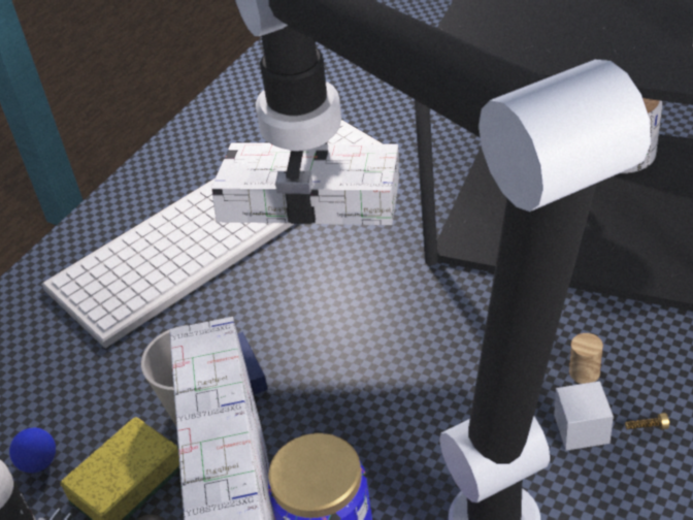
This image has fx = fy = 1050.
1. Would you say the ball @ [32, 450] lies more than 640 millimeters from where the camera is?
yes
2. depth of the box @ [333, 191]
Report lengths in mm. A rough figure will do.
roughly 988 millimeters
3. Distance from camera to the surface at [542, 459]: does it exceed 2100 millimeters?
no
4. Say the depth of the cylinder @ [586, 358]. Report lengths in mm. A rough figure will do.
roughly 1014 millimeters
